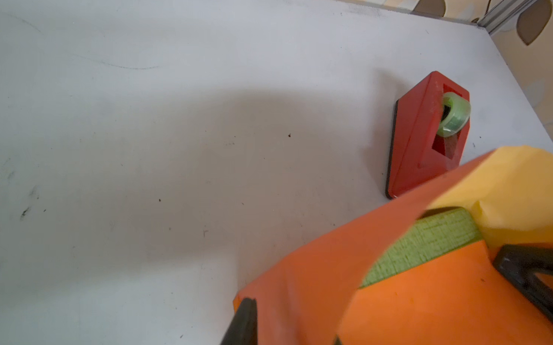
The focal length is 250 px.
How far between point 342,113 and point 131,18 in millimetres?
263

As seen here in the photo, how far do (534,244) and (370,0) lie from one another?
0.46m

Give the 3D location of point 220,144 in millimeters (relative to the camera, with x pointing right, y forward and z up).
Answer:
(-56, 253, 27)

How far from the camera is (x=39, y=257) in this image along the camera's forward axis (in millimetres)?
180

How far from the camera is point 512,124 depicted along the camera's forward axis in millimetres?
447

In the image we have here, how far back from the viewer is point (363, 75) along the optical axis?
363 mm

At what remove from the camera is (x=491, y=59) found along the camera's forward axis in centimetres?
51.4

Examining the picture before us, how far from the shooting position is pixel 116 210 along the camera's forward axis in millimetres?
205

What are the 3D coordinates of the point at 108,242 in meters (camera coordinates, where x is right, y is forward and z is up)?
(-0.129, 0.196, -0.050)

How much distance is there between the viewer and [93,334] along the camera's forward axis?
0.574 feet

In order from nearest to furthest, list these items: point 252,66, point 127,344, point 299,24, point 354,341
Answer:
1. point 354,341
2. point 127,344
3. point 252,66
4. point 299,24

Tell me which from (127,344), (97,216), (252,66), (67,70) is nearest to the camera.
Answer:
(127,344)

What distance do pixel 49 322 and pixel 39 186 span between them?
9.2cm

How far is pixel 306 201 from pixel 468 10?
2.015 ft

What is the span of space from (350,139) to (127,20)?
282 mm

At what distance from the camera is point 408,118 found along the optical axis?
0.31 meters

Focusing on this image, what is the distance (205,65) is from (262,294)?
0.24 m

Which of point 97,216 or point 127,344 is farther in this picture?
point 97,216

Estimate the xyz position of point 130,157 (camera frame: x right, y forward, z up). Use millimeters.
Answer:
(-128, 222, 13)

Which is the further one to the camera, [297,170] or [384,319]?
[297,170]

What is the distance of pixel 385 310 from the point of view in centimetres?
14.0

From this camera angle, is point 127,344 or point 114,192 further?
point 114,192

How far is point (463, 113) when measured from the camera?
26.9 cm
